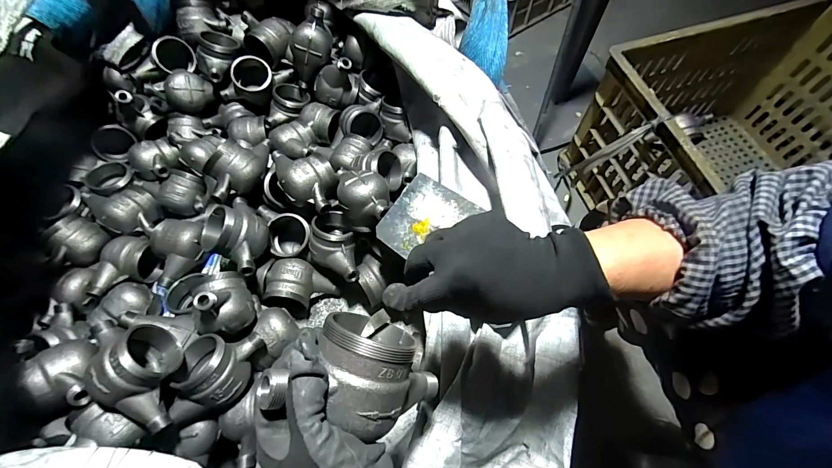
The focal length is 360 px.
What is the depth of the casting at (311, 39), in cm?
76.2
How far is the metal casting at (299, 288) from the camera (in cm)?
64.2
